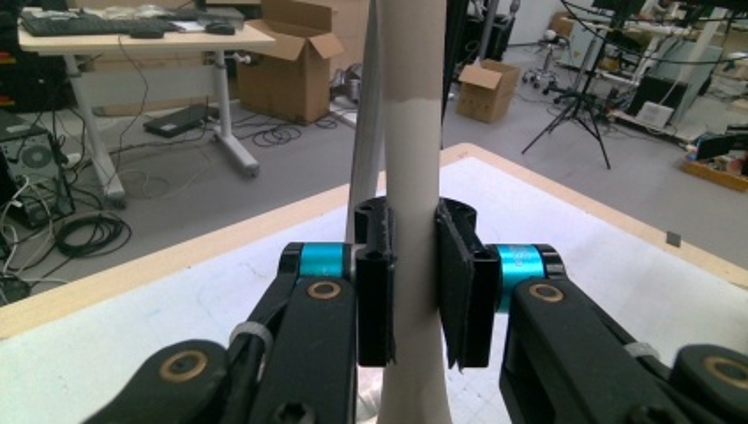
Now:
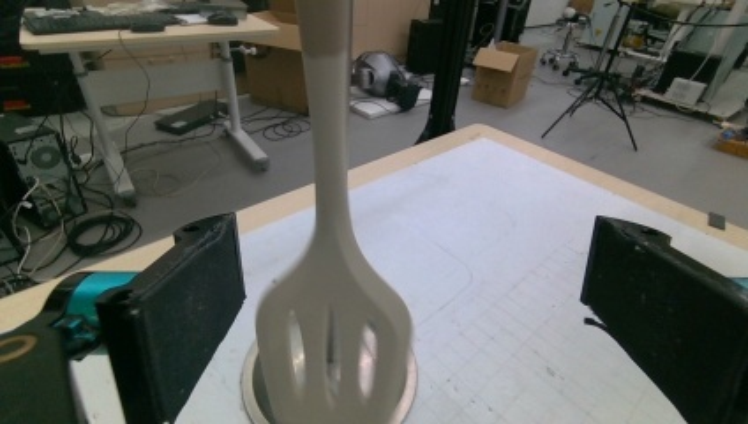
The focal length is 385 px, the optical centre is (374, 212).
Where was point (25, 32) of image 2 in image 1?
[24, 33]
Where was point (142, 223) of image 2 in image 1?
[131, 225]
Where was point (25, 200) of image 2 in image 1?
[15, 199]
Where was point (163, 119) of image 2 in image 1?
[152, 121]
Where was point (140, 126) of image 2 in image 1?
[129, 128]
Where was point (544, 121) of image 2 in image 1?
[524, 137]
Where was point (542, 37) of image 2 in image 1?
[524, 56]
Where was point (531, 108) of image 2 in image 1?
[513, 124]
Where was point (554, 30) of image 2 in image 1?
[536, 50]
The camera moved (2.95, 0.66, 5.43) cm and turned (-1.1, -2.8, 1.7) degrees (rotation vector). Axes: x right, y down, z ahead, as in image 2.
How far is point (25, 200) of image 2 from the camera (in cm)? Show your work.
Match in image 1: (15, 199)
Lens distortion: small
With the camera's turn undone = (15, 199) rotated by (1.1, 2.8, -1.7) degrees = (48, 202)
Parallax in x = 48 − 25 = 23 px
Pixels from centre = 48 − 374 = -326 px
Depth = (focal length × move right − pixels from centre × move ahead) ÷ parallax = (385 × 2.95 − (-326) × 5.43) ÷ 23 = (1135.75 − (-1770.18)) ÷ 23 = 2905.93 ÷ 23 = 126.3 cm
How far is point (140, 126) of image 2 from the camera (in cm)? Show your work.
Match in image 1: (129, 128)
Lens distortion: small
With the camera's turn undone = (129, 128) rotated by (1.1, 2.8, -1.7) degrees = (151, 130)
Parallax in x = 151 − 140 = 11 px
Pixels from centre = 151 − 374 = -223 px
Depth = (focal length × move right − pixels from centre × move ahead) ÷ parallax = (385 × 2.95 − (-223) × 5.43) ÷ 11 = (1135.75 − (-1210.89)) ÷ 11 = 2346.64 ÷ 11 = 213.3 cm
